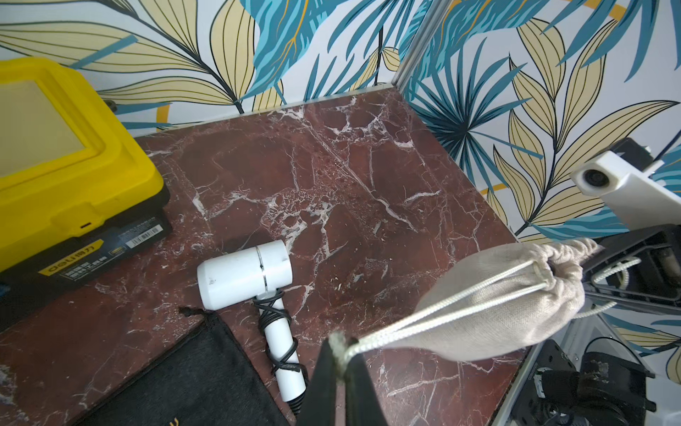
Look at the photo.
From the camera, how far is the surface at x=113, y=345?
Roughly 300 millimetres.
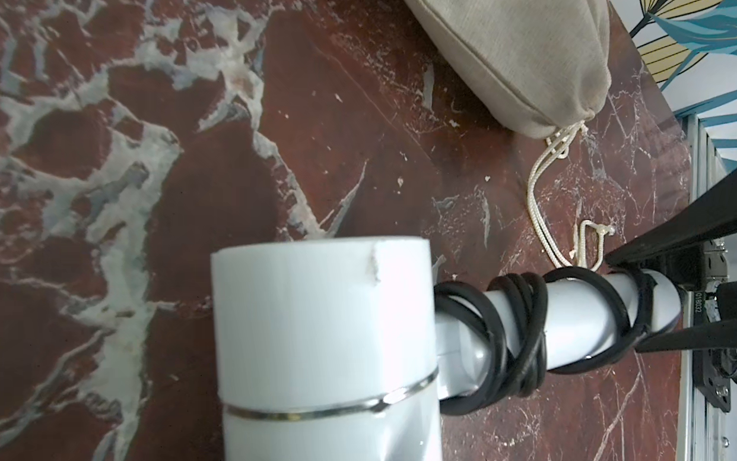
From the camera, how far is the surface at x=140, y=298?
Roughly 149 millimetres.
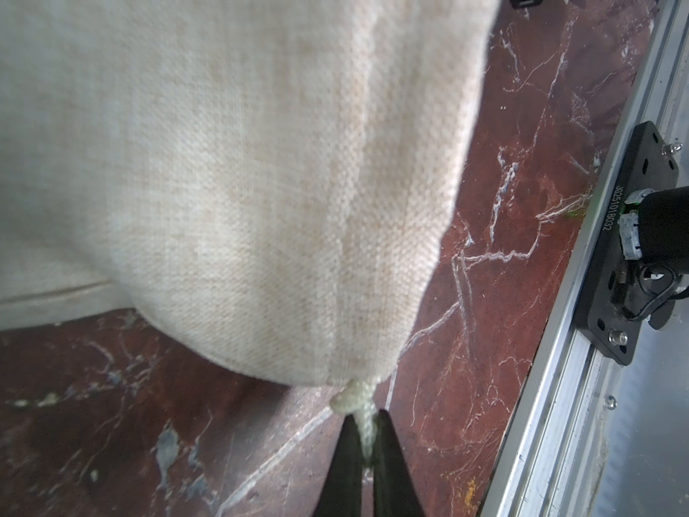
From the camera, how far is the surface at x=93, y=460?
Roughly 108 millimetres.
